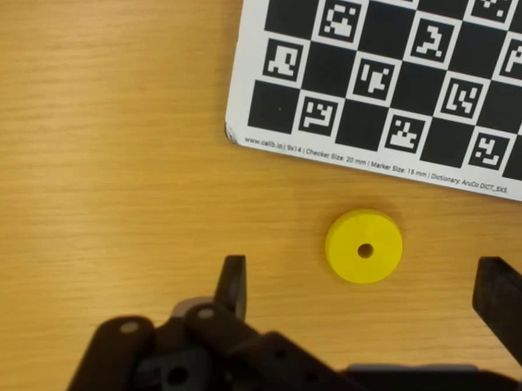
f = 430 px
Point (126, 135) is 0.000 m above the work surface.
